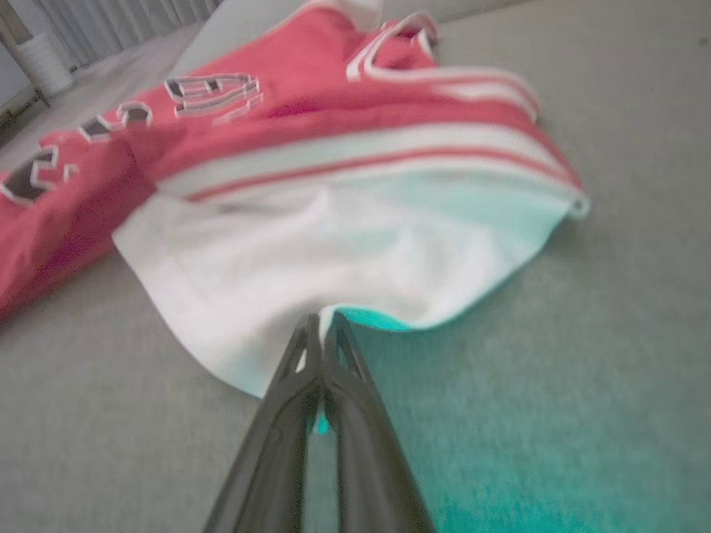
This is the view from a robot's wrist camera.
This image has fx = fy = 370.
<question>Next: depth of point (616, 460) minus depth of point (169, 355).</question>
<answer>around -36 millimeters</answer>
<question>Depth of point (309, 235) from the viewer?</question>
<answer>around 131 millimeters</answer>
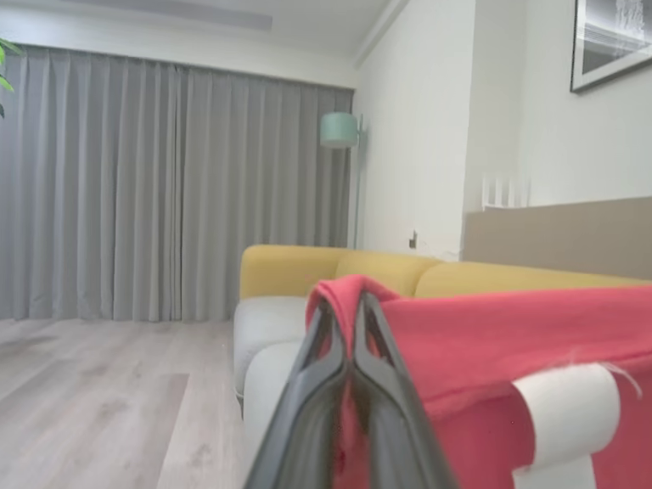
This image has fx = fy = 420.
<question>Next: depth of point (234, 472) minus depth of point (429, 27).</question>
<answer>around -1090 millimeters</answer>
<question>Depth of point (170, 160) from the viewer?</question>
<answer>around 3432 millimeters</answer>
